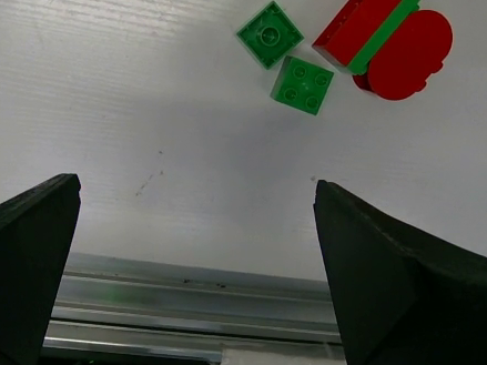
the green brick at x=270, y=36 fingertip range (inches)	7
